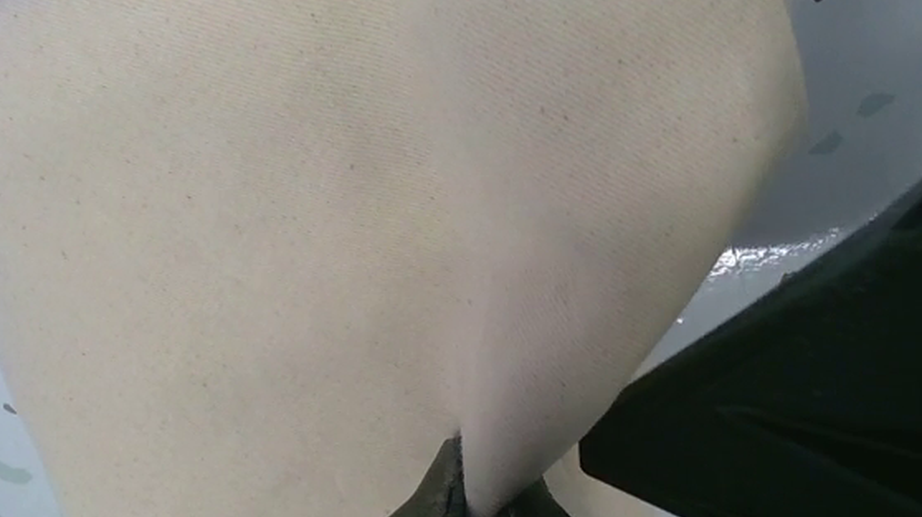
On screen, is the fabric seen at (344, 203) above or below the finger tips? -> above
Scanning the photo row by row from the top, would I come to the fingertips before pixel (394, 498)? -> yes
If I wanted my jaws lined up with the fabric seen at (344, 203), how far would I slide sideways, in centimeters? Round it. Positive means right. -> -4
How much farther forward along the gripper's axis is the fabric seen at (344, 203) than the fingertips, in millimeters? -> 71
